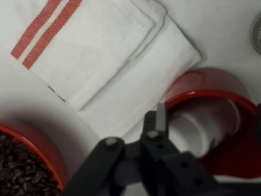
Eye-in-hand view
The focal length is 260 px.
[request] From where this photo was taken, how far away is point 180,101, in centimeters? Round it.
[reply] Its depth is about 18 centimeters.
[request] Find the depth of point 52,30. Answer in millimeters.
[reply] Approximately 260 millimeters.
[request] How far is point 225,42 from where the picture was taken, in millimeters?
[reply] Close to 227 millimeters.
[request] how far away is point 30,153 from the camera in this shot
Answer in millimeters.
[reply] Around 307 millimeters.
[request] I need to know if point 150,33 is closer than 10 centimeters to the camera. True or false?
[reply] false
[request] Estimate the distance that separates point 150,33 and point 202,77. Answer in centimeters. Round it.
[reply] Estimated: 6 centimeters.
